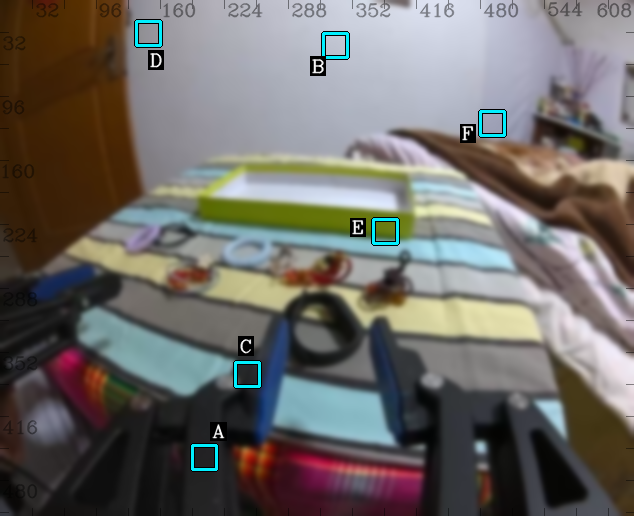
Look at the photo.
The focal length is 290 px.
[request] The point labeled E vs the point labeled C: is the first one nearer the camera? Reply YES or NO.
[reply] NO
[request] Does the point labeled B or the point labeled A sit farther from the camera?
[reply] point labeled B
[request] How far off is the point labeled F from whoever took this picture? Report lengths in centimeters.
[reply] 165.9
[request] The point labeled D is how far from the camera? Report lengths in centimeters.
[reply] 92.4
